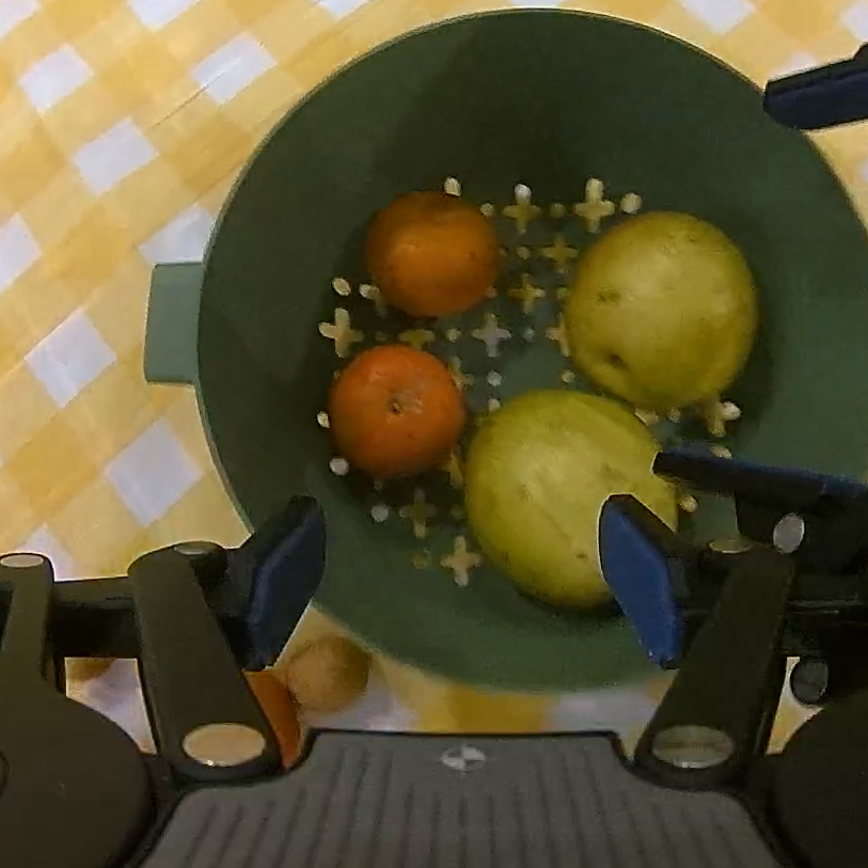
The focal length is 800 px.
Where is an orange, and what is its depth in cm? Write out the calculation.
Pixel: (431, 250)
Edge pixels: (365, 254), (500, 254)
Span in the image = 500 - 365 = 135 px
Actual span ≈ 4.5 cm
Distance from the camera = focal length · actual span / span in the image = 800 · 4.5 / 135 = 26.7 cm
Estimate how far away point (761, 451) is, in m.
0.253
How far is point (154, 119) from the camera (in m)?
0.305
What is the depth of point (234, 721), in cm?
6.5
